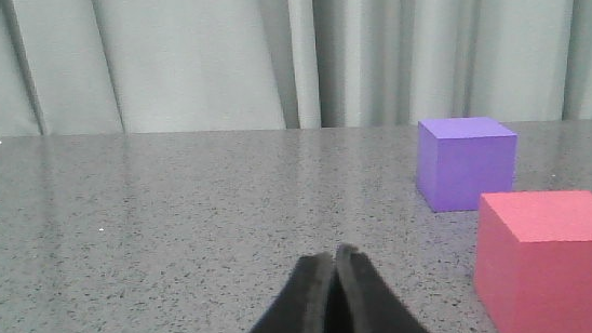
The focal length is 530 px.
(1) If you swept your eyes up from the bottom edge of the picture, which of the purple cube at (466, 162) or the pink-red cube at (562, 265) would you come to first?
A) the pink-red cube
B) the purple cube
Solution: A) the pink-red cube
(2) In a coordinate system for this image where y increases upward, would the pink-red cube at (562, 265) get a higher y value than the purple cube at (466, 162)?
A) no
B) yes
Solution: A) no
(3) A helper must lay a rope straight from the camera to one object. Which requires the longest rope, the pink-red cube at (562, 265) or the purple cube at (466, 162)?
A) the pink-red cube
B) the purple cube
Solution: B) the purple cube
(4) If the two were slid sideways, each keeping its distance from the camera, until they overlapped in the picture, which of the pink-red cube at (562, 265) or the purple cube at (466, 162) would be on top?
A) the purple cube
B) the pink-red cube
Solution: B) the pink-red cube
